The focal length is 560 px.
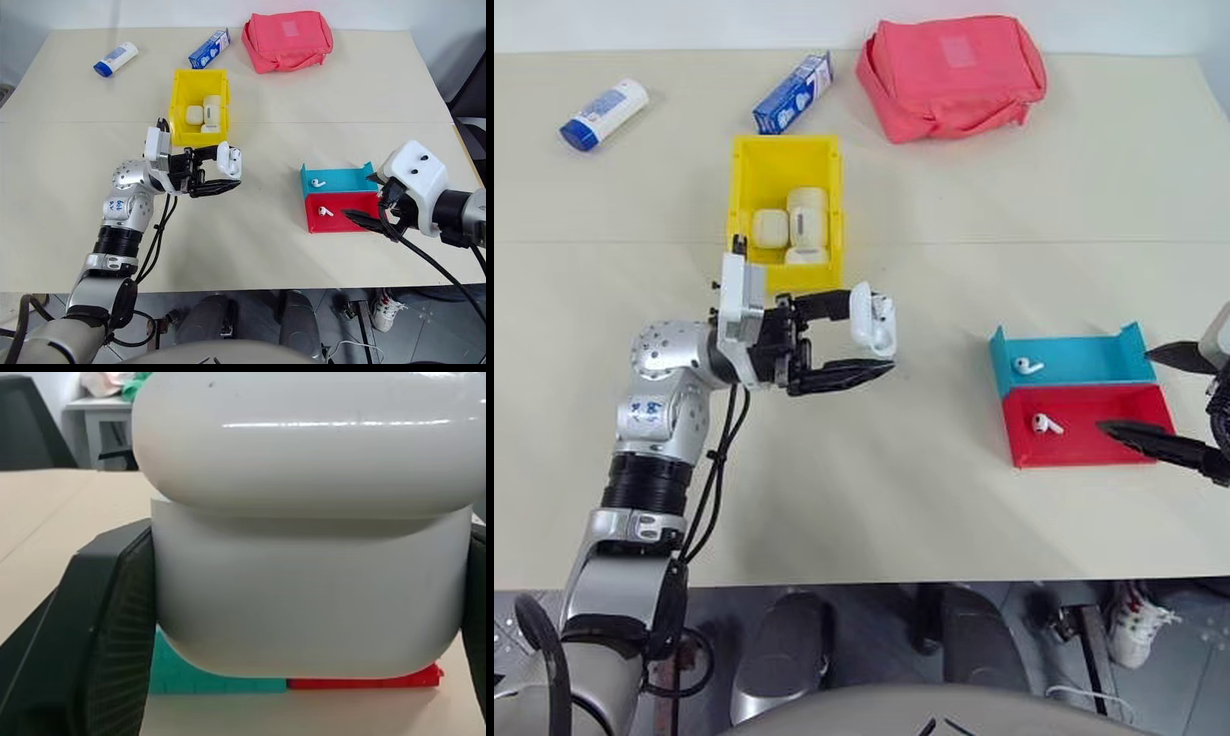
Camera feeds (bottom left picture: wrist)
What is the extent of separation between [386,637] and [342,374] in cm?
4.1

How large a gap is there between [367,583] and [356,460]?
2.1 cm

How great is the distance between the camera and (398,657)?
0.09 meters

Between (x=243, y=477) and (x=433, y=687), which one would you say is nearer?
(x=243, y=477)

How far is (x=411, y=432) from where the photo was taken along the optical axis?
73 millimetres

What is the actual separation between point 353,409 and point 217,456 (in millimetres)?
20

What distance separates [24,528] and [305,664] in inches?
20.81

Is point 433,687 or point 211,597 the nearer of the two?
point 211,597

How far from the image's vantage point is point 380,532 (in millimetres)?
82

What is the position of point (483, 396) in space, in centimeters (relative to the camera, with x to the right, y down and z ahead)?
(3.5, -2.3, 7.6)

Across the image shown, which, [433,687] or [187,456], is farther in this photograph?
[433,687]

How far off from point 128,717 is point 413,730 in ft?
0.83

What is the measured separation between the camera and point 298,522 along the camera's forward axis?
8.2 cm

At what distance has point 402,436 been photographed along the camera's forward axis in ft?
0.24

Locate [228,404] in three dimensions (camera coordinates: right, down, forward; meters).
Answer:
(-0.002, -0.021, 0.075)

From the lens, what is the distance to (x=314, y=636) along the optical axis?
89 mm

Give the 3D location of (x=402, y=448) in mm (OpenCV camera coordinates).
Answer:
(22, -14, 73)

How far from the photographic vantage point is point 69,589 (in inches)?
2.87

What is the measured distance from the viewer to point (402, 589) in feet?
0.28

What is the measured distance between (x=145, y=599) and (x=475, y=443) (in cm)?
5.4

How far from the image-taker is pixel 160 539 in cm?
8.8
